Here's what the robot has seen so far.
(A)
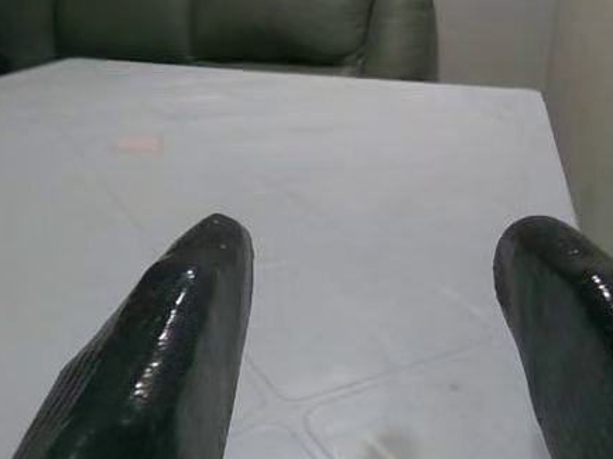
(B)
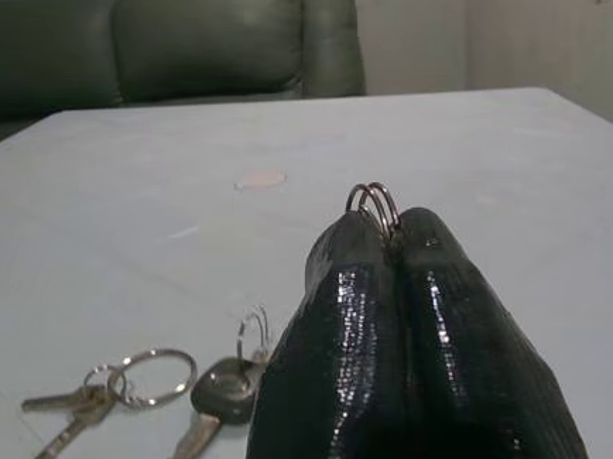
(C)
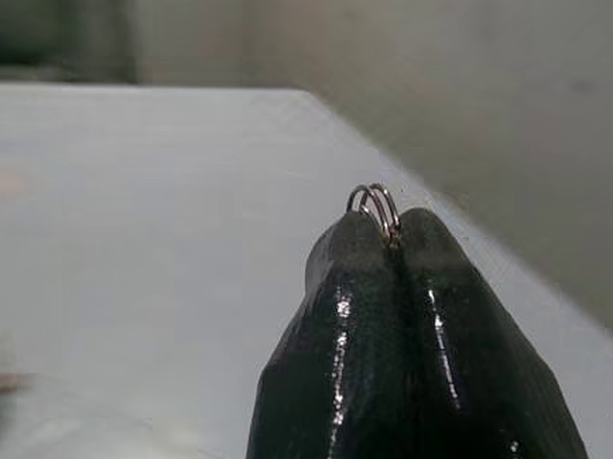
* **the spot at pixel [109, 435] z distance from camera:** 0.25 m
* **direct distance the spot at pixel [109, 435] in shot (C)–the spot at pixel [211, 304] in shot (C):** 0.11 m
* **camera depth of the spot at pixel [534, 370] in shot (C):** 0.06 m
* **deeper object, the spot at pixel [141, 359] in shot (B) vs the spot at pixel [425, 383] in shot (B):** The spot at pixel [141, 359] in shot (B)
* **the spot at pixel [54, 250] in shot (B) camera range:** 0.43 m
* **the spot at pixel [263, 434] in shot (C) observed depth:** 0.06 m
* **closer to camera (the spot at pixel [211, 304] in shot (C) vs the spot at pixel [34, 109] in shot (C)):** The spot at pixel [211, 304] in shot (C)
